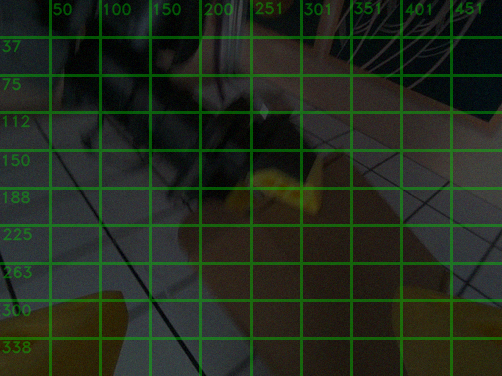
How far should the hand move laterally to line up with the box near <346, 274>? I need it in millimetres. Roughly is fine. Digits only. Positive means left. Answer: -63
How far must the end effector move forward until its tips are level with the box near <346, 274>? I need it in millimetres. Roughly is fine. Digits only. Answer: 95
